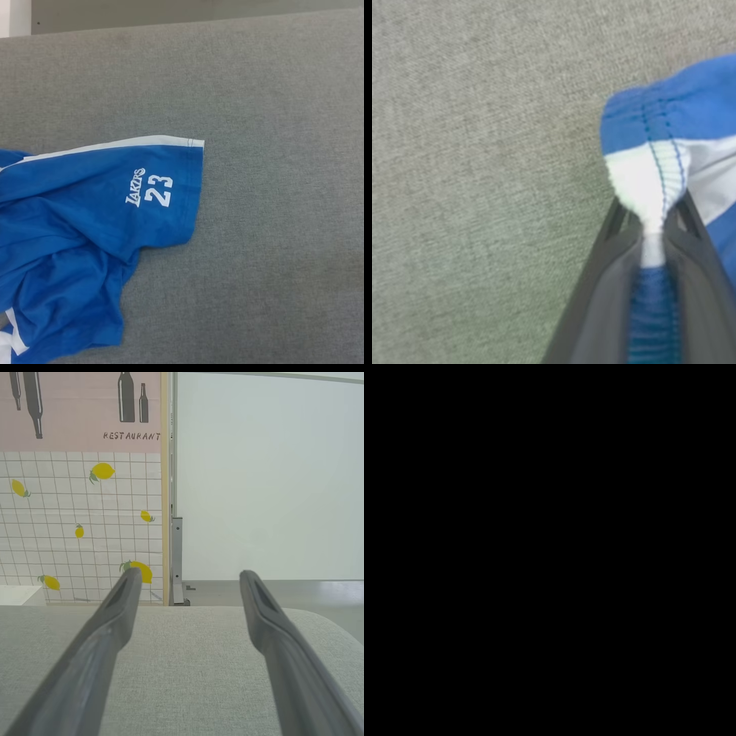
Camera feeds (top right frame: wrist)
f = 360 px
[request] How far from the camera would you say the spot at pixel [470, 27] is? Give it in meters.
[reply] 0.128 m
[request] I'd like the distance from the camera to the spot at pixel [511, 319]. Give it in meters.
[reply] 0.123 m
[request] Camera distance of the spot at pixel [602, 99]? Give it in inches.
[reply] 4.4 in
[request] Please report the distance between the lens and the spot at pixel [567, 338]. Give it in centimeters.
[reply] 6.4 cm
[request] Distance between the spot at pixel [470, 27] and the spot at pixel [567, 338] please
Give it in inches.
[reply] 4.2 in
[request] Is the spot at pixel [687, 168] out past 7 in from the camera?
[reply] No
